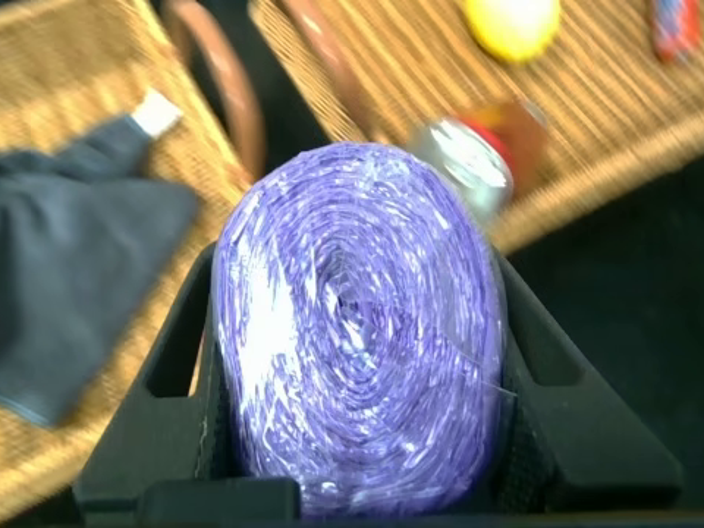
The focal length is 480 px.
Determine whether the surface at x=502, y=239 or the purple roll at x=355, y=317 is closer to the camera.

purple roll at x=355, y=317

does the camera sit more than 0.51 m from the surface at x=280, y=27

no

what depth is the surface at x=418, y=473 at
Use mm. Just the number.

77

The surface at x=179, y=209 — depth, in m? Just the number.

0.310

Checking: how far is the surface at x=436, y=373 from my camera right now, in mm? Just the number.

79

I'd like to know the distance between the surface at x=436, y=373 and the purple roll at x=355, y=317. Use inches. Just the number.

0.6

